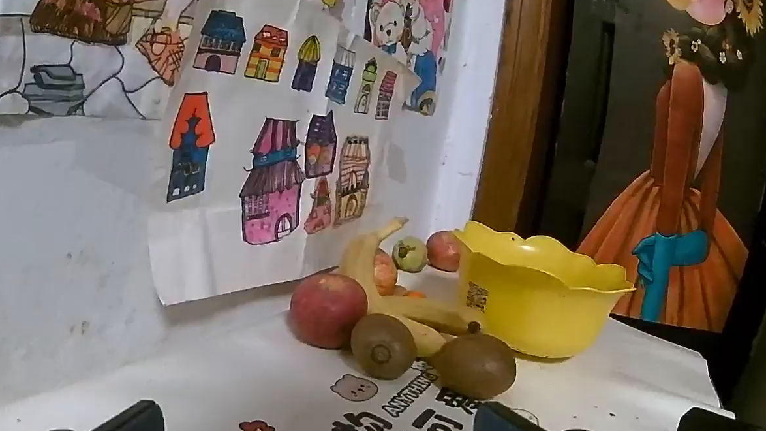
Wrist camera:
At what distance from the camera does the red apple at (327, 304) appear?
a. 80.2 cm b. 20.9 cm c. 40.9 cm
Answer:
c
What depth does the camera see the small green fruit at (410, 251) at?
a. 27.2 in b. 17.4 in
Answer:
a
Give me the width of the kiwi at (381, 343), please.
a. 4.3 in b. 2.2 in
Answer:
b
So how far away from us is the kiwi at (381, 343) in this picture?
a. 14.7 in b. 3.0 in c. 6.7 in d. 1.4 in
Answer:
a
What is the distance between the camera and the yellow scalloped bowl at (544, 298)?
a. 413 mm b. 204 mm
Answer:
a
